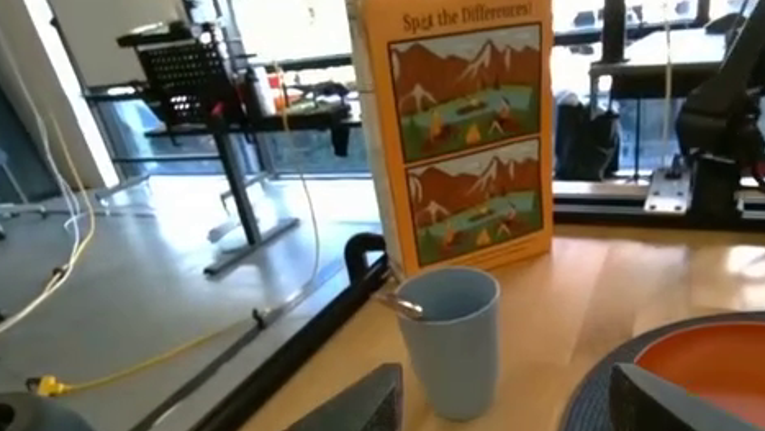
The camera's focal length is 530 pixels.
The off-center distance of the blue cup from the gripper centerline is 0.8 cm to the left.
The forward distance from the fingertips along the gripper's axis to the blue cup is 23.6 cm.
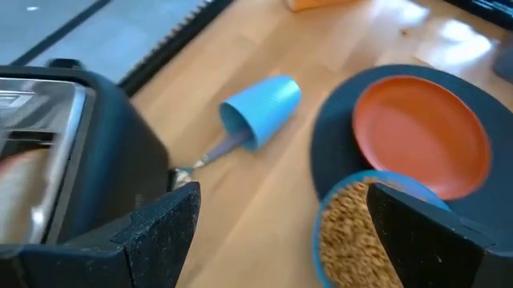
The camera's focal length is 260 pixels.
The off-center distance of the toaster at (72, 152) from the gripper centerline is 13.8 cm to the left.
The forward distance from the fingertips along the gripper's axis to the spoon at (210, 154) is 24.9 cm.
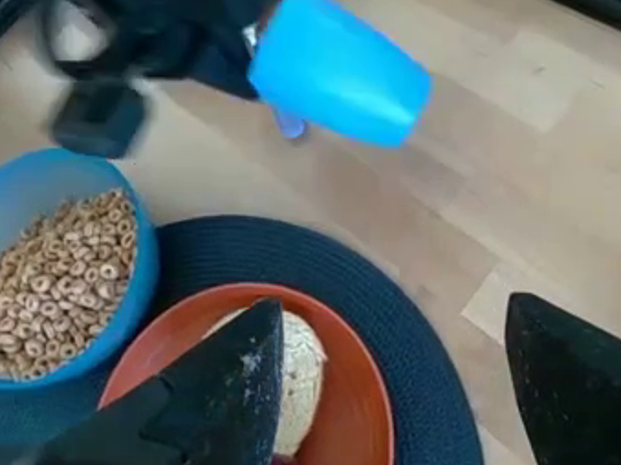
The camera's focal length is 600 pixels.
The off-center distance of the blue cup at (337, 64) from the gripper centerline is 1.2 cm to the left.
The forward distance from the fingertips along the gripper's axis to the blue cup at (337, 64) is 27.3 cm.
